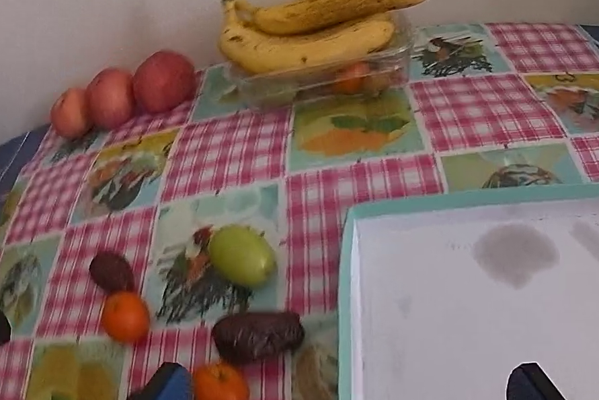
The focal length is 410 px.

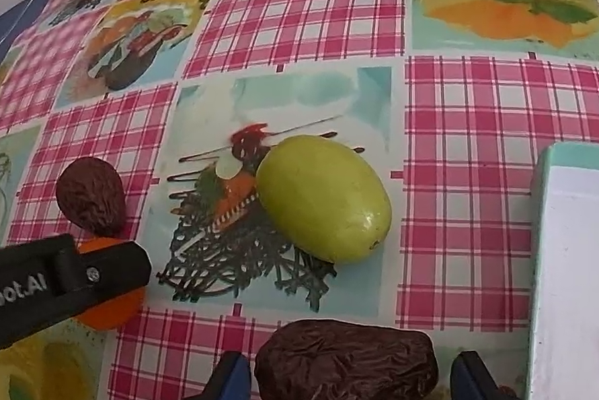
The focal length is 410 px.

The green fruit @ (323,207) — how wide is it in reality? 4.8 centimeters.
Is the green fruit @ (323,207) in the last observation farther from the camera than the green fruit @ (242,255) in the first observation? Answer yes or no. No.
